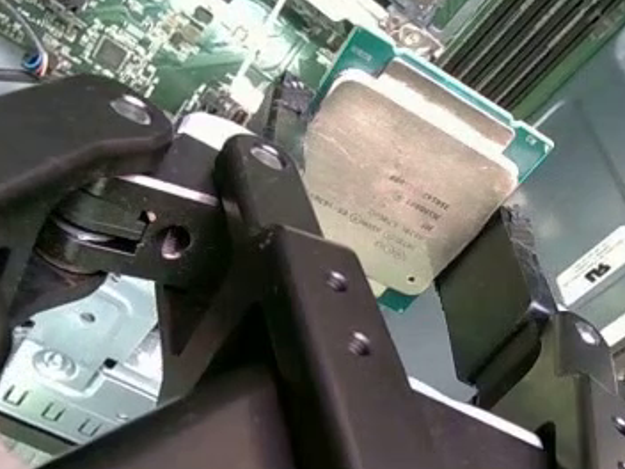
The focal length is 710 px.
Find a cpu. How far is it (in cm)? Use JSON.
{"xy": [398, 192], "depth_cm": 15.1}
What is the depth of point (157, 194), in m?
0.111
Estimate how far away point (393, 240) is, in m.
0.157
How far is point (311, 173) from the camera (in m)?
0.149
